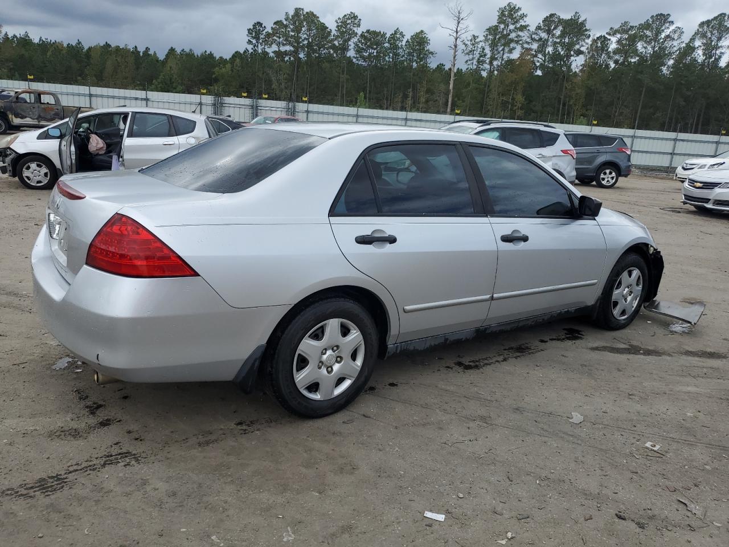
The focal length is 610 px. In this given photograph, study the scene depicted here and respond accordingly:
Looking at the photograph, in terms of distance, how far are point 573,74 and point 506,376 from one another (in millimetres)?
82054

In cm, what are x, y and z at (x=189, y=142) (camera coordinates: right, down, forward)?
(-312, -233, 1084)

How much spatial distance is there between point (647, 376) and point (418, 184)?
224 centimetres

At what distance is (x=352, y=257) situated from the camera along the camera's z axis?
3.26m

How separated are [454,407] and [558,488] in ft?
2.88

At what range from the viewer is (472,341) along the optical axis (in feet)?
15.9

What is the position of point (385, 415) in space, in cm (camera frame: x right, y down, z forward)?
(12, 82, 354)

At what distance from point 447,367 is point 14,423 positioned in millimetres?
2667

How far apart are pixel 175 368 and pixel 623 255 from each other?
3.85 meters

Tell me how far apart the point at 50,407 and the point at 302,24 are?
82672mm

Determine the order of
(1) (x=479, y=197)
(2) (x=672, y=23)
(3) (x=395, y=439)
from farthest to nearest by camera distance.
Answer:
(2) (x=672, y=23)
(1) (x=479, y=197)
(3) (x=395, y=439)

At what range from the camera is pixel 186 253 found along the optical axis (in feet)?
9.04

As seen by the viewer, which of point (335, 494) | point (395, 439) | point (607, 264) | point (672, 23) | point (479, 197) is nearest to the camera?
point (335, 494)

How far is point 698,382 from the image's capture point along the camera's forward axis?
436 centimetres

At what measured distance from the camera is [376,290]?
340 cm

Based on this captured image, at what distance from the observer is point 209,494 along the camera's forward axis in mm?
2703

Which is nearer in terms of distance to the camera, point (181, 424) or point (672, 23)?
point (181, 424)

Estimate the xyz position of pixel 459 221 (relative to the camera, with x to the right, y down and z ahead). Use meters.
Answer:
(0.60, -0.33, 3.85)

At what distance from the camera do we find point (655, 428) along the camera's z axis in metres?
3.60

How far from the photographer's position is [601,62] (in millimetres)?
77688

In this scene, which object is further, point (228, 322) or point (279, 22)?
point (279, 22)

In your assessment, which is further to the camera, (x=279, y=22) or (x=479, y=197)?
(x=279, y=22)

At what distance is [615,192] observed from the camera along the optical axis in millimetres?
18328
